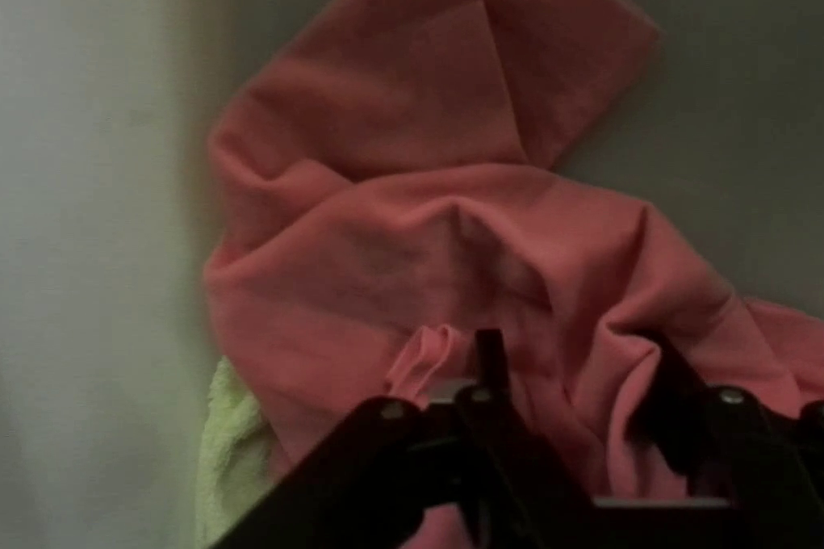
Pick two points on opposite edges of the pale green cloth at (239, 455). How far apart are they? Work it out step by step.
True size: about 2.3 cm
Edge pixels: (199, 453), (271, 457)
Size in pixels = sqrt((271 - 199)^2 + (457 - 453)^2) = 72 px
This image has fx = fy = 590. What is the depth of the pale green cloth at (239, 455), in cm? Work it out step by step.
Distance = focal length * true size / size in pixels = 590 * 2.3 / 72 = 18.8 cm
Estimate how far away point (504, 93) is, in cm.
15.0
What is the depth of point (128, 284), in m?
0.16
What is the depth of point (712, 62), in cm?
14.9
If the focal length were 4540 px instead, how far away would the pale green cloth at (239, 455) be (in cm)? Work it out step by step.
Distance = focal length * true size / size in pixels = 4540 * 2.3 / 72 = 145.0 cm
